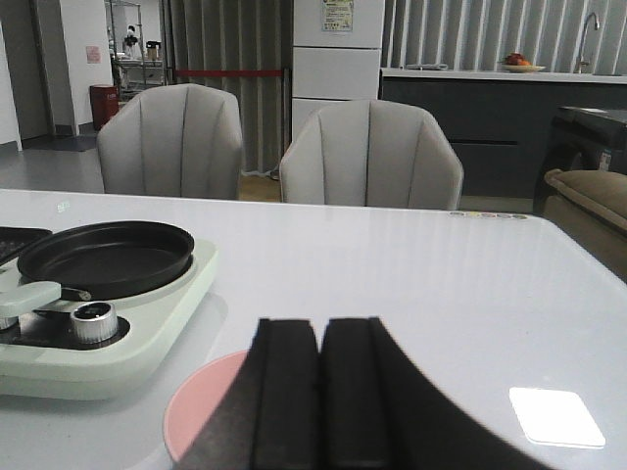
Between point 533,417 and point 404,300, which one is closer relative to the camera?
point 533,417

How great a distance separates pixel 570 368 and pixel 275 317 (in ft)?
0.963

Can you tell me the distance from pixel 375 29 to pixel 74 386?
3.058 m

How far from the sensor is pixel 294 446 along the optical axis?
6.8cm

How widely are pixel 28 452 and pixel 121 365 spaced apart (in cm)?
8.5

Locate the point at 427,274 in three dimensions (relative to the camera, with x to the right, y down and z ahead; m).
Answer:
(0.156, 0.068, 0.644)

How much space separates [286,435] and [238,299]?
50.5cm

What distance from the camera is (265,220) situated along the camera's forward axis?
82.7cm

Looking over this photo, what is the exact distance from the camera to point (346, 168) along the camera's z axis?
1.350 metres

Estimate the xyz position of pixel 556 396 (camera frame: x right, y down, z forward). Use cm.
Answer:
(21.2, 14.9, 42.0)

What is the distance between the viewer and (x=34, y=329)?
0.387 m

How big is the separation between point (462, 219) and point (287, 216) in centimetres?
31.3

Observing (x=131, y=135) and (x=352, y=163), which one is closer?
(x=352, y=163)

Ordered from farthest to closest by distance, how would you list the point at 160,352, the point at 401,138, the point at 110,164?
1. the point at 110,164
2. the point at 401,138
3. the point at 160,352

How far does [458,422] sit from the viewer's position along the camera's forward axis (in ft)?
0.225

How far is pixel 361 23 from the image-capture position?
3.047 m

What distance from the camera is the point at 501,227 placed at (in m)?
0.830

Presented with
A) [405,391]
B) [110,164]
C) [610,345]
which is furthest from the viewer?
[110,164]

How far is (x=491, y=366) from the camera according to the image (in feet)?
1.495

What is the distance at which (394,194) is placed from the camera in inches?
52.56

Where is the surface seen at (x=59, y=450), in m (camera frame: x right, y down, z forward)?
(-0.179, 0.162, 0.347)

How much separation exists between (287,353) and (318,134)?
1.266 m
